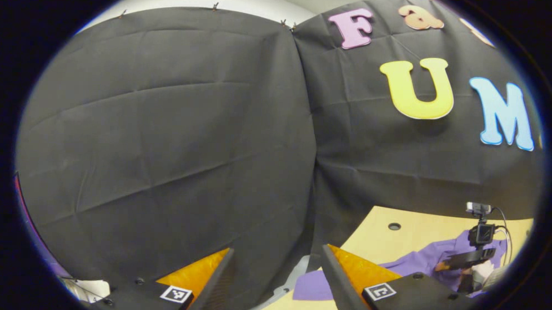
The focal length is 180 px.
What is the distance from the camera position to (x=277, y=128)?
100.7 centimetres

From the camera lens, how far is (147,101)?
21.81 inches

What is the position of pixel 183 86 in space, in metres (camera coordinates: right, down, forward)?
(-0.414, -0.360, 0.669)

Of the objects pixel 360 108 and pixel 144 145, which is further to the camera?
pixel 360 108

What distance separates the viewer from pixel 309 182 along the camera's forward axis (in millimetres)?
1137

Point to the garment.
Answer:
[423, 259]

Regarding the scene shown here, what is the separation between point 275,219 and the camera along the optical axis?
91.7 centimetres

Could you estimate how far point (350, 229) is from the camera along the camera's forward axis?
961 mm

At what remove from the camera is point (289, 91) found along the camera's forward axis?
3.593 feet

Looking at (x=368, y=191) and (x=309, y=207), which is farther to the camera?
(x=309, y=207)

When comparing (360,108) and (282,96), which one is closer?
(360,108)

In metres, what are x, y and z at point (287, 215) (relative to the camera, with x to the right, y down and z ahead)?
(0.070, 0.403, 0.986)

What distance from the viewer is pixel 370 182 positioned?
33.40 inches

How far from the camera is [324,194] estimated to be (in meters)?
1.141

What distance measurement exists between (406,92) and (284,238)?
1127mm

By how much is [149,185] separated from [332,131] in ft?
3.326

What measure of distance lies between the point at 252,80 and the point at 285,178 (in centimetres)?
66.8

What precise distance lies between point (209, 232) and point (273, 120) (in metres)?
0.742
